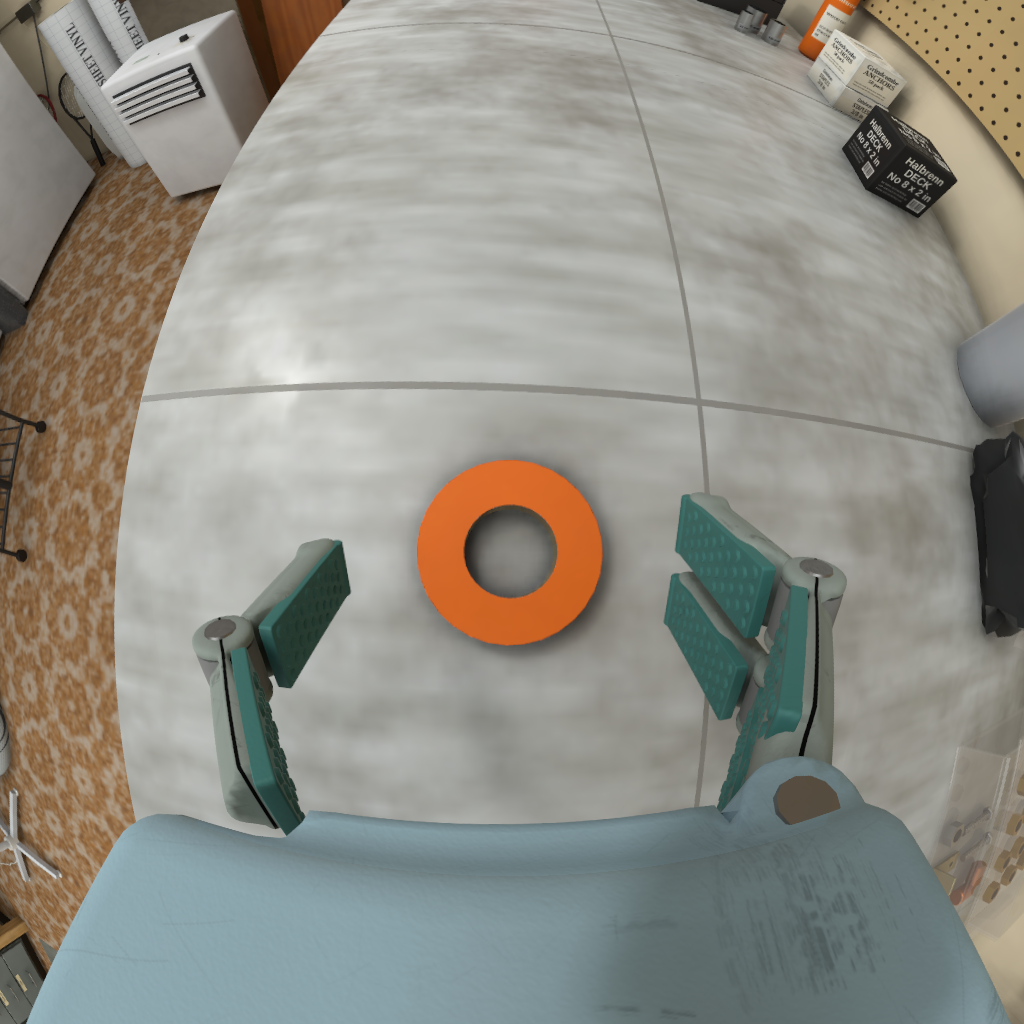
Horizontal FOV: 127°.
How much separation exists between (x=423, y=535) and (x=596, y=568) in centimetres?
7.5

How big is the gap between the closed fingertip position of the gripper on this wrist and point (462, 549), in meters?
0.068

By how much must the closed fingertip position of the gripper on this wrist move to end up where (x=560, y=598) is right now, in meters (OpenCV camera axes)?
(0.021, 0.018, 0.064)

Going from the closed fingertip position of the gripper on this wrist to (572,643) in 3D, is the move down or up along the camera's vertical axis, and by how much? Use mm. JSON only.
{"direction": "down", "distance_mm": 40}

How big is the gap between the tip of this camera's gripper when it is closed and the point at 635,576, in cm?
9.9

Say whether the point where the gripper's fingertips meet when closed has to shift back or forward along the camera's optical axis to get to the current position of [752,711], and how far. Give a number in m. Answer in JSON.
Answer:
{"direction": "back", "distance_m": 0.046}

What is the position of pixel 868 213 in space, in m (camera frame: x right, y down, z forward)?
(0.333, -0.279, 0.277)

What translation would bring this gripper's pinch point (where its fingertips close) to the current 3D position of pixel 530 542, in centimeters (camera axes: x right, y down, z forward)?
(0.9, -0.5, 7.9)

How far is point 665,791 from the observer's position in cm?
19.3

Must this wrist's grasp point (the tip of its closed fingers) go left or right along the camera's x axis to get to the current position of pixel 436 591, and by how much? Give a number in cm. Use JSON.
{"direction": "left", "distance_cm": 3.1}

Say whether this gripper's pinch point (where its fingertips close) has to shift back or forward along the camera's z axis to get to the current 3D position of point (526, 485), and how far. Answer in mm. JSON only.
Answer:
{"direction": "forward", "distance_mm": 71}

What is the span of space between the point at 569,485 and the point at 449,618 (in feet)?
0.253

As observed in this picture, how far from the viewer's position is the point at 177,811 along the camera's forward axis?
0.562ft

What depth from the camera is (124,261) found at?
123.9 cm

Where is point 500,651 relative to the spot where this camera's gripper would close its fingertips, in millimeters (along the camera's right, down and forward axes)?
(-5, 43, 71)

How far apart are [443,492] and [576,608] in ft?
0.248

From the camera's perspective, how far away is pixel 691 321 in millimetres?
234

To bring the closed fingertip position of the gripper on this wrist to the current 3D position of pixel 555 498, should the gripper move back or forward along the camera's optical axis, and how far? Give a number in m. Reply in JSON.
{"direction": "forward", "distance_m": 0.071}

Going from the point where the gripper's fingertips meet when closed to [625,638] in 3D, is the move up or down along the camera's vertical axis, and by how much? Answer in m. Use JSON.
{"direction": "down", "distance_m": 0.039}

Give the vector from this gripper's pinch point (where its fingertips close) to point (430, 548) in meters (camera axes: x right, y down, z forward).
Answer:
(-0.034, -0.003, 0.064)
